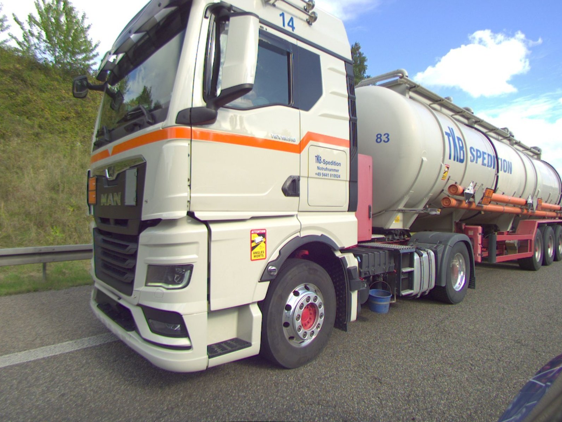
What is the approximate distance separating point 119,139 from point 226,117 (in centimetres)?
123

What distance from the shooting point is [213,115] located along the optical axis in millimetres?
2550

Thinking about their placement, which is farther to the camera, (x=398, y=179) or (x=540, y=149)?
(x=540, y=149)

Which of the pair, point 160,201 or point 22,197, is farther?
point 22,197

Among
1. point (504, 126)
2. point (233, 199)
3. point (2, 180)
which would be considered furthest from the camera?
point (2, 180)

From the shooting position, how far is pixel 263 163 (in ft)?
9.65

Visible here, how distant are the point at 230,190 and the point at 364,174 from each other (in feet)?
7.61

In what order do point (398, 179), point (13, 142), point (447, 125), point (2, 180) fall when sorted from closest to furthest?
point (398, 179) → point (447, 125) → point (2, 180) → point (13, 142)

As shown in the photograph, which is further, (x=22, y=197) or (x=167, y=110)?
(x=22, y=197)

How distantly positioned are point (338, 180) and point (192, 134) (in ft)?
5.46

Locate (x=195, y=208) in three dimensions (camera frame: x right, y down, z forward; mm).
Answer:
(-640, -21, 2563)

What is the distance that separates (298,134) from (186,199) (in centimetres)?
128

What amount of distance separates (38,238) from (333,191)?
382 inches

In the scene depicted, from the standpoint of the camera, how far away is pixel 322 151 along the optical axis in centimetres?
348

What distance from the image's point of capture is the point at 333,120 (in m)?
3.59

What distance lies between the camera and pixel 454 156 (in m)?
5.99

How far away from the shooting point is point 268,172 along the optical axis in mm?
2975

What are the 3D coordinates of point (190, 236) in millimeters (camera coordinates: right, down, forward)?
(-667, 182, 2529)

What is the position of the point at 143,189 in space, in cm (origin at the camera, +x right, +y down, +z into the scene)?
(-111, -17, 275)

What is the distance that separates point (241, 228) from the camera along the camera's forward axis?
2.78 m

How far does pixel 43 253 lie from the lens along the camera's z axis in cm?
643

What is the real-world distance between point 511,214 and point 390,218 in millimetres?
5329

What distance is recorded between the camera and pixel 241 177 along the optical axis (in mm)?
2813
